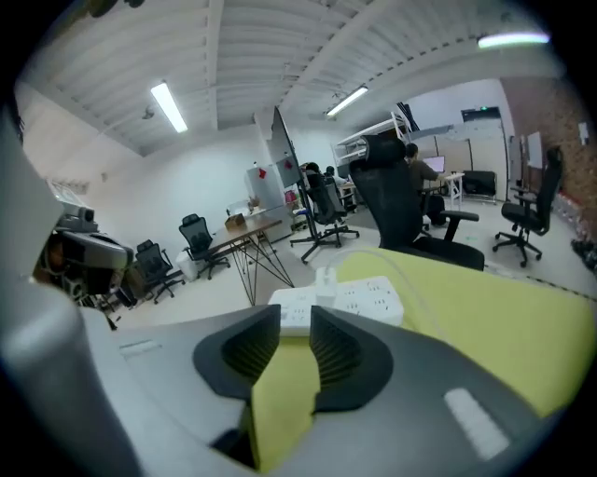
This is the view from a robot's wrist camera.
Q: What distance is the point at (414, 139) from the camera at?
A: 2.666m.
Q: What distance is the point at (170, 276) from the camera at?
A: 2.315m.
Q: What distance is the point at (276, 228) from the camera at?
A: 2.828m.
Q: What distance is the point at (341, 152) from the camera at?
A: 3.708m.
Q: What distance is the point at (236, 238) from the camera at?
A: 0.991m.
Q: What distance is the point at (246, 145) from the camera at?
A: 2.647m.
